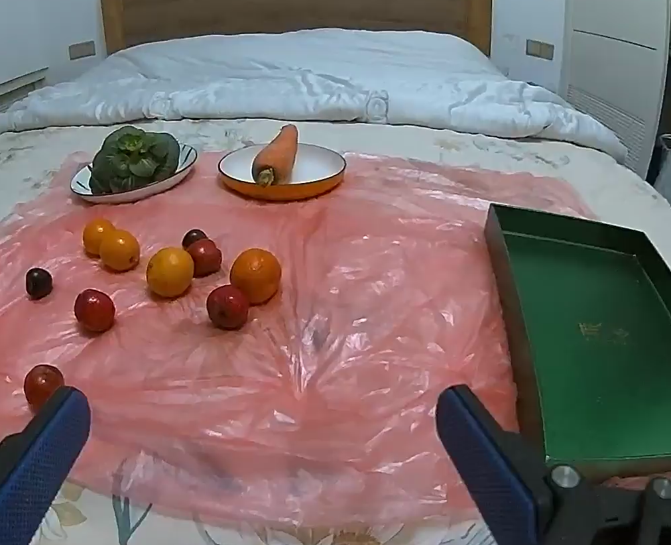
Q1. Where along the depth axis is the point at (303,318), counting from the camera? Round it.
A1. 31cm

Q2. Please tell me the depth of the point at (77,7) as seen from the camera. Round it.
A2. 148cm

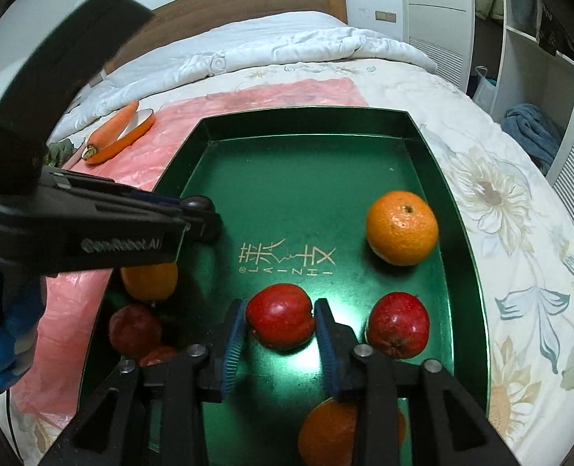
Q3. Where along the depth axis is the point at (441,191), counting from the camera? Round it.
A3. 14cm

Q4. Please tell me the depth of the point at (375,367) as seen from the camera. Round it.
A4. 6cm

